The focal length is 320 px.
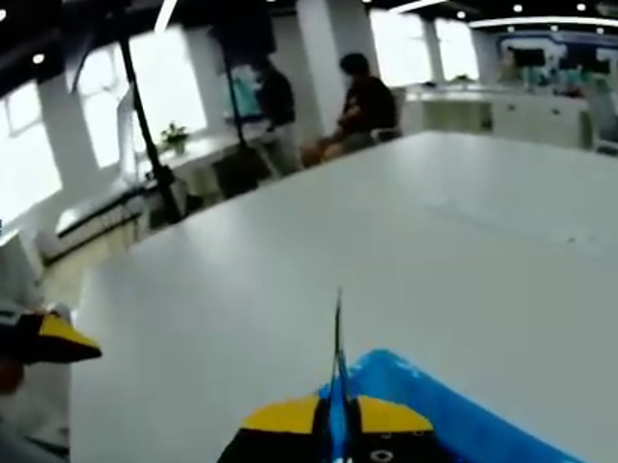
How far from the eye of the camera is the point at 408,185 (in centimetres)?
60.3

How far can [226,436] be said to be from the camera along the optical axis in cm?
20.1

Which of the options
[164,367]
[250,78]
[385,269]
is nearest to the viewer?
[164,367]

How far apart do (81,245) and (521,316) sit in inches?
174.87

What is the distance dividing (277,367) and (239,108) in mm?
1856

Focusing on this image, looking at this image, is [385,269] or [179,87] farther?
[179,87]

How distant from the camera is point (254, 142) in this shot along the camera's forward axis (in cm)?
209.6

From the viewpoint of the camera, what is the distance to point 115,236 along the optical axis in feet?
10.902

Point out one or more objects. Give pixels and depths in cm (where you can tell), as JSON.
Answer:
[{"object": "container", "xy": [502, 460], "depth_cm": 11.1}, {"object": "tweezers", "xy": [339, 361]}]

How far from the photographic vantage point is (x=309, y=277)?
38.4 centimetres

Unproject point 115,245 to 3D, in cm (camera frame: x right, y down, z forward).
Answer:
(-212.6, 13.8, 301.5)

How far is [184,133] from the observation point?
9.369ft

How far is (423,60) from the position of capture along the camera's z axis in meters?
4.709

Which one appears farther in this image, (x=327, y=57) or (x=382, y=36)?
(x=382, y=36)

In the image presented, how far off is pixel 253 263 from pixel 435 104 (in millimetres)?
3191

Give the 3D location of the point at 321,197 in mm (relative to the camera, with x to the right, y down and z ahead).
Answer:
(24, -68, 641)

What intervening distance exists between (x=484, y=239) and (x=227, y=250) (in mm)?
389

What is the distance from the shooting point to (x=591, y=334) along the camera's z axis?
18.3 centimetres
